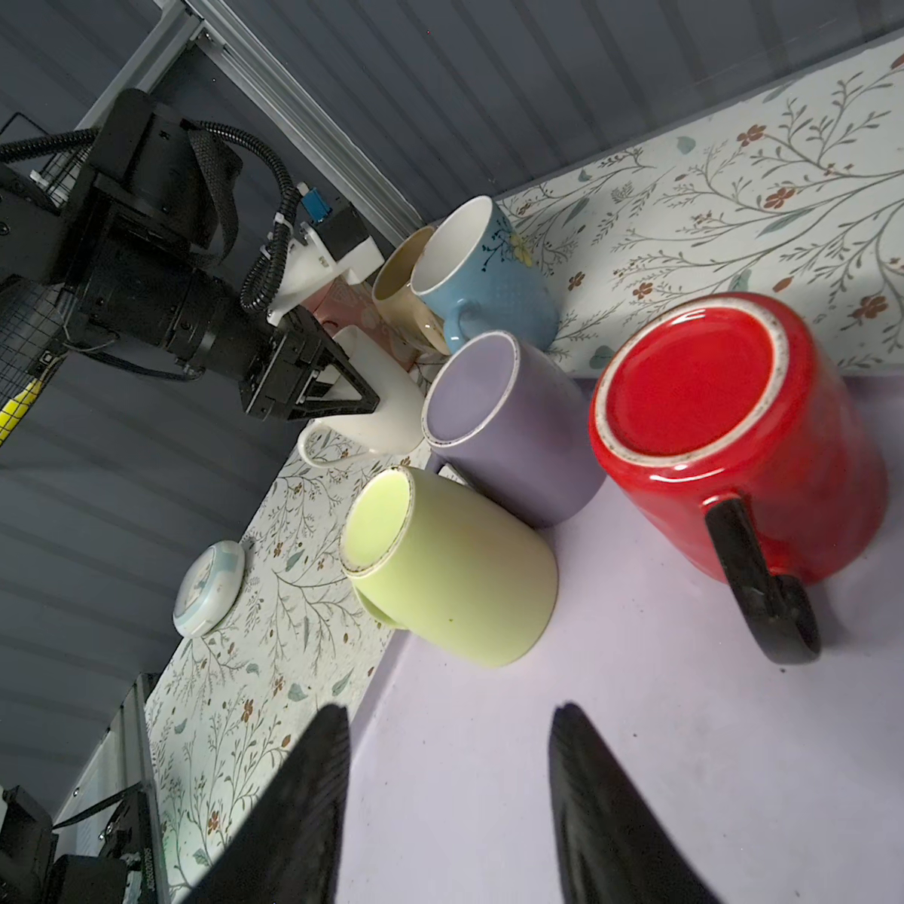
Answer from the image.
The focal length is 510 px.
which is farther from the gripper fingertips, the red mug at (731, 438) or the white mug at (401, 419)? the white mug
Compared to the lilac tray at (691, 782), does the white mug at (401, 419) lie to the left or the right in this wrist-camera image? left
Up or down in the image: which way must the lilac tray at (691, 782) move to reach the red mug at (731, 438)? up
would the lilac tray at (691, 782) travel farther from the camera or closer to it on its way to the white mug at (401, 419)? farther
